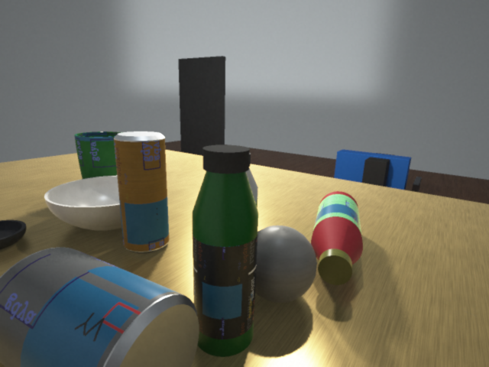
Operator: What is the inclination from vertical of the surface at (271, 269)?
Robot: 20 degrees
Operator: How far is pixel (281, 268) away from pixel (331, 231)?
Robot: 4 inches
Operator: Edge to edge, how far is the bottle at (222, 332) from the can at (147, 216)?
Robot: 5 inches
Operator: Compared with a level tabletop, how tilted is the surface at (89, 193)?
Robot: 57 degrees
